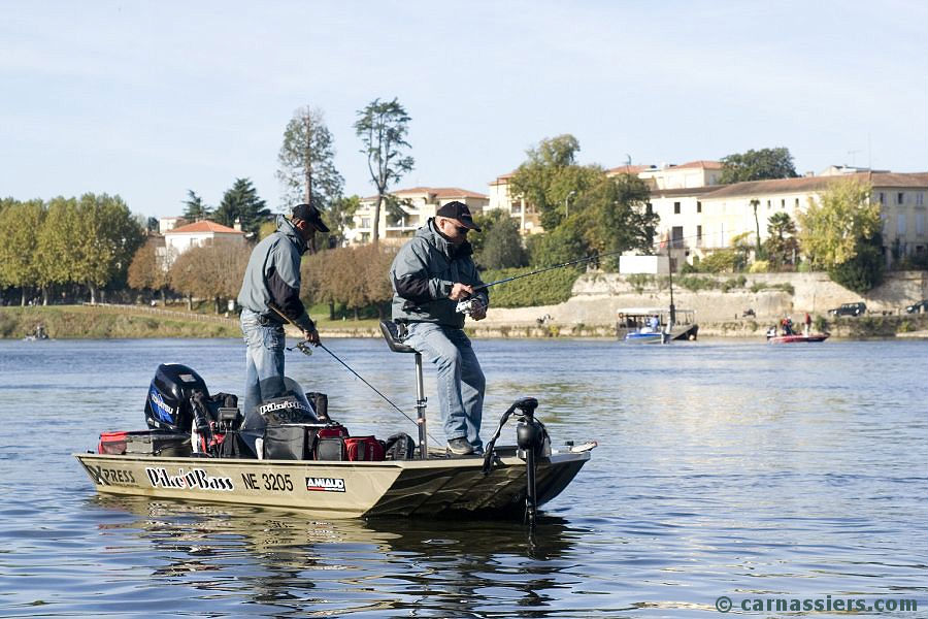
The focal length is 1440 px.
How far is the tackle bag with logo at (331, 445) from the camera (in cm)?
1223.4
